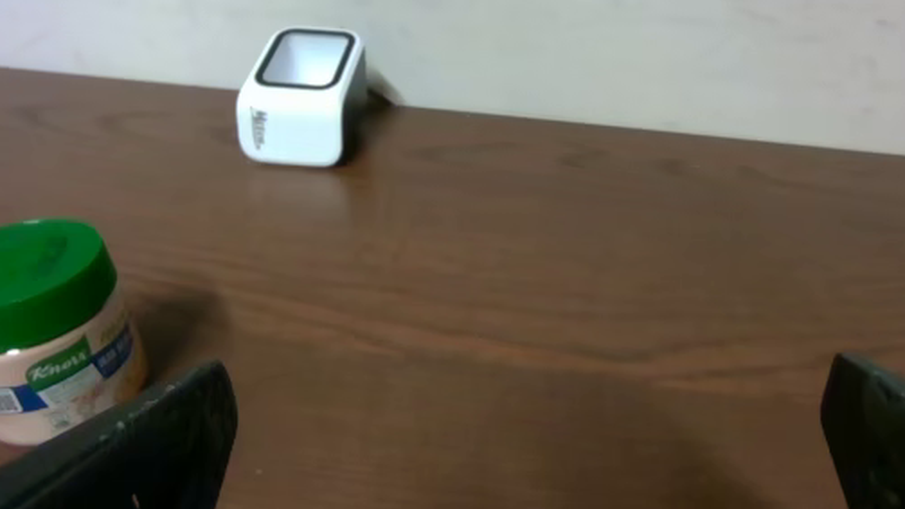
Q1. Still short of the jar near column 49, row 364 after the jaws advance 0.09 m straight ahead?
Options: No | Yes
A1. Yes

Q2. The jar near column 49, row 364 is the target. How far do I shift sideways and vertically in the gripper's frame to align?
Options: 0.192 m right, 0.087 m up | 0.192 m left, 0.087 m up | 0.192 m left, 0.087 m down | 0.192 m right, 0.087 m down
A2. 0.192 m left, 0.087 m down

